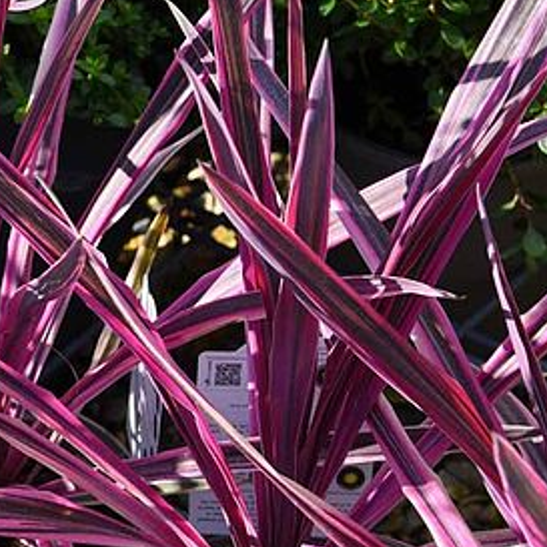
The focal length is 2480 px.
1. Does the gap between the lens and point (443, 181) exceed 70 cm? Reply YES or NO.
YES
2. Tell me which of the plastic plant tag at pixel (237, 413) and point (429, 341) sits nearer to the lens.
point (429, 341)
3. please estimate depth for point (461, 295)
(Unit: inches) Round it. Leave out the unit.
58
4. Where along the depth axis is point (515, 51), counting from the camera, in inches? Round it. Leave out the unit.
43
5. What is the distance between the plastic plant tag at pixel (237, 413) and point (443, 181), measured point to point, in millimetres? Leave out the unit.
213
